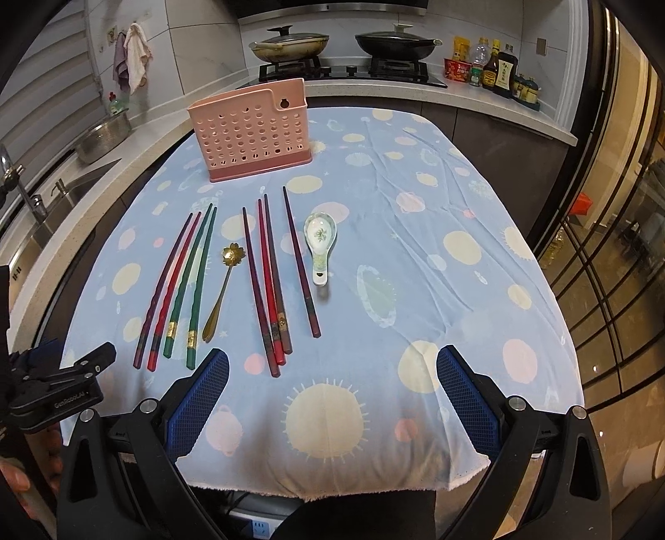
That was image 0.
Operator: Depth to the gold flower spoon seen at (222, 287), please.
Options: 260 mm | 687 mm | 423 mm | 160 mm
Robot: 260 mm
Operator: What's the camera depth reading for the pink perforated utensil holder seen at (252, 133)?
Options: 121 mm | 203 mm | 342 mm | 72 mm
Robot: 342 mm
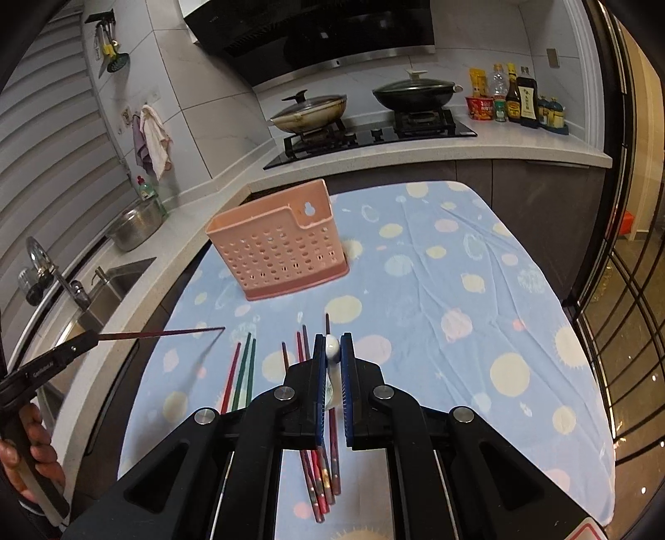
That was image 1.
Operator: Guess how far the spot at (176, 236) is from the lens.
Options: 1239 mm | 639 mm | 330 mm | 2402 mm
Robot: 639 mm
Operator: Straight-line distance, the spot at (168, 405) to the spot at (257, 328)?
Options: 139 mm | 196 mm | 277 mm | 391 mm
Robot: 196 mm
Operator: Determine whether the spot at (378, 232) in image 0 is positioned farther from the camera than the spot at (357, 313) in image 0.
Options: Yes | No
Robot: Yes
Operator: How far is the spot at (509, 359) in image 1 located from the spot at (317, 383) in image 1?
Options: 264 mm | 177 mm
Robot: 264 mm
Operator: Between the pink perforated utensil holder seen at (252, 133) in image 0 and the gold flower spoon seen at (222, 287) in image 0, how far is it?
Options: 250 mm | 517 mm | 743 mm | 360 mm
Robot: 250 mm
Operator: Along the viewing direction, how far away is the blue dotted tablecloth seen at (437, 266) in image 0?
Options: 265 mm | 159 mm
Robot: 265 mm
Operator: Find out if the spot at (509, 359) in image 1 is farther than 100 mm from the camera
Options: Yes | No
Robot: Yes
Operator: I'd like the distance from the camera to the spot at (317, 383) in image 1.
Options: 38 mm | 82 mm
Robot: 82 mm
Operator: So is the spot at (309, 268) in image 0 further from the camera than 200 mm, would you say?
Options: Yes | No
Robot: Yes
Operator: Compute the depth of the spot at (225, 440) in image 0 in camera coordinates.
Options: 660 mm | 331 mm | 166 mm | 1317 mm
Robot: 166 mm
